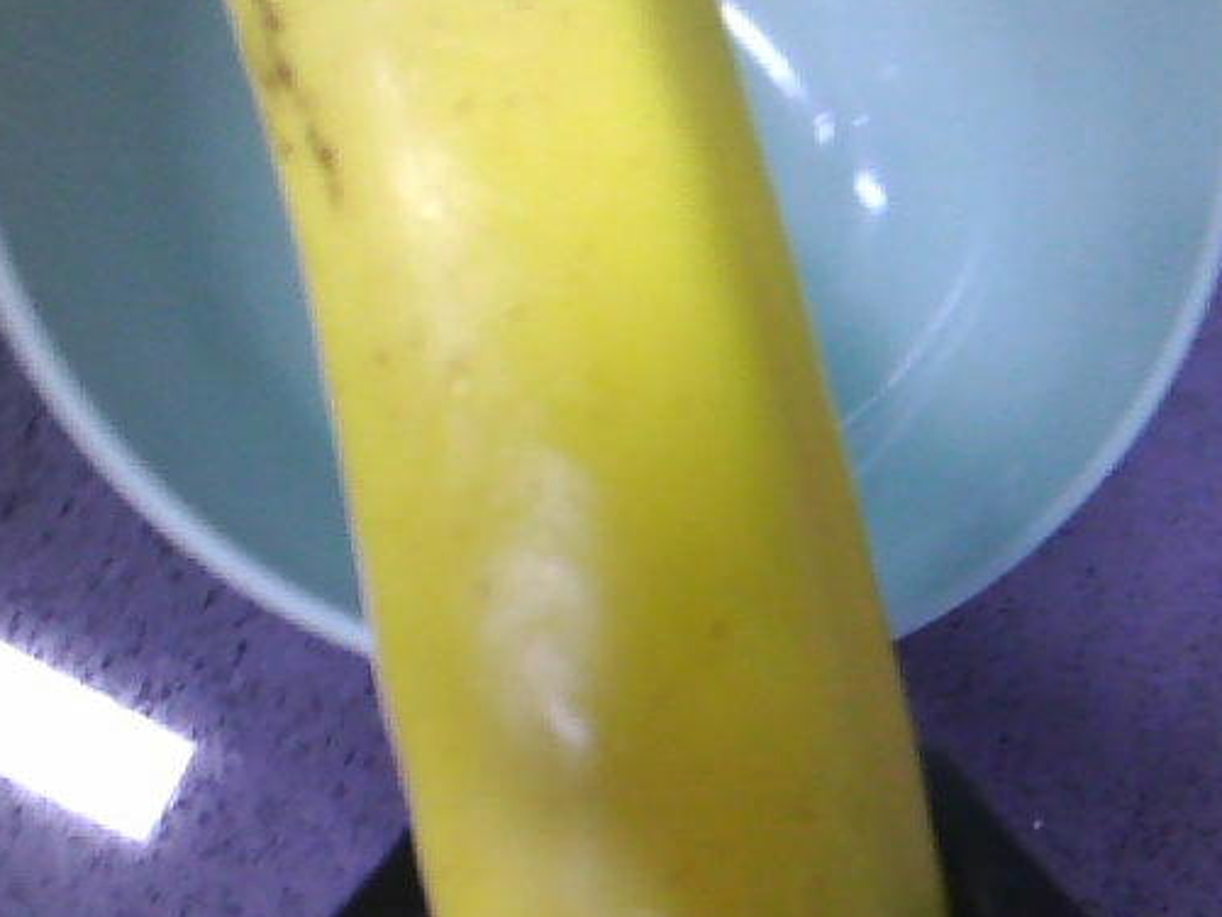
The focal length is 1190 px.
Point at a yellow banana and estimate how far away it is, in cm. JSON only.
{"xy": [637, 664], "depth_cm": 7.3}
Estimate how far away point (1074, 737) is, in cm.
29.4
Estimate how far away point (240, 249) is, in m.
0.225
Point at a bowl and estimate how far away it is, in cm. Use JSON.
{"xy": [1006, 135], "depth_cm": 23.3}
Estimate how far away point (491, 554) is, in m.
0.075
